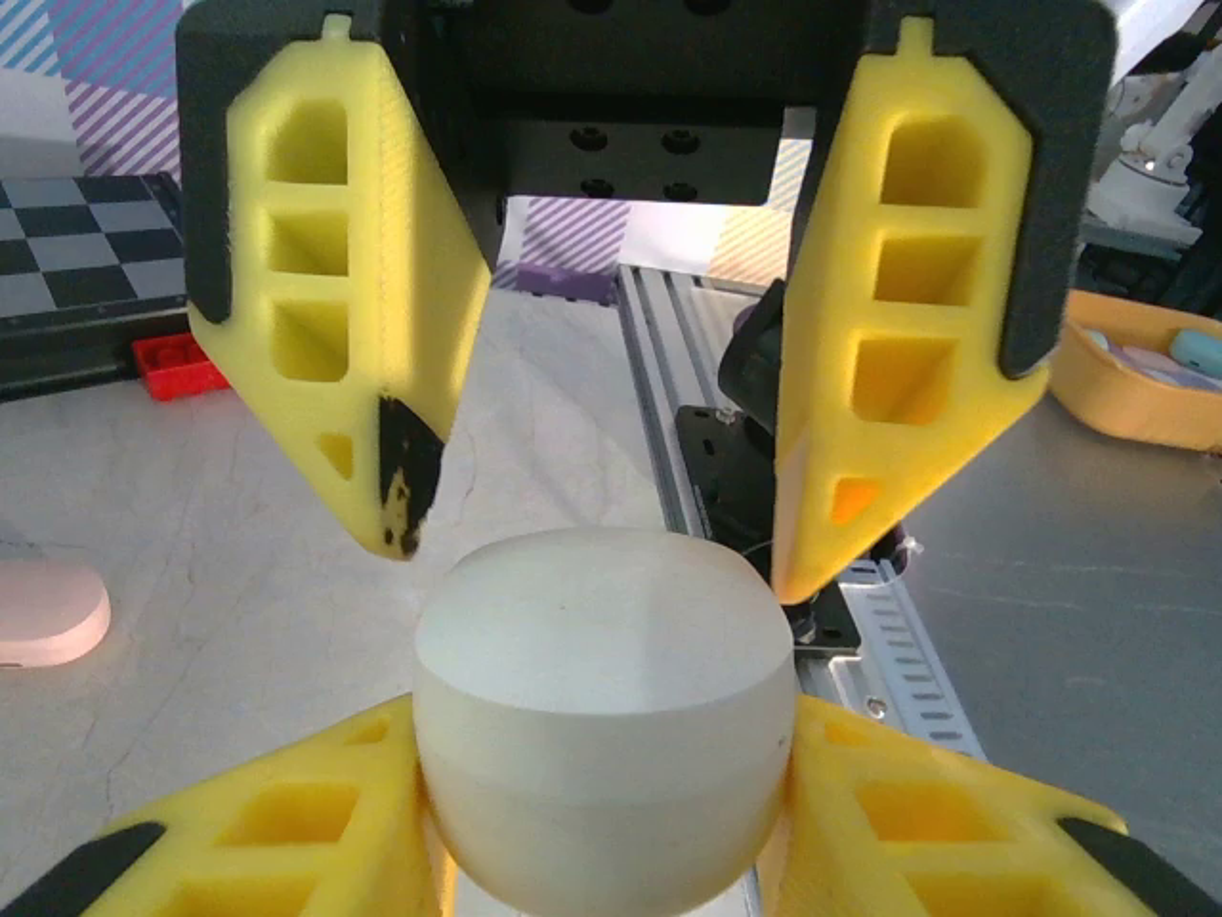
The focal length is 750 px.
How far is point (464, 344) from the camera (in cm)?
12.2
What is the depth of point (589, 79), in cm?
12.0
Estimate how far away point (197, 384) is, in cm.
43.2
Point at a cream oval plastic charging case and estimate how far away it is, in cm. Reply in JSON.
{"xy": [602, 726], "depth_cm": 6.0}
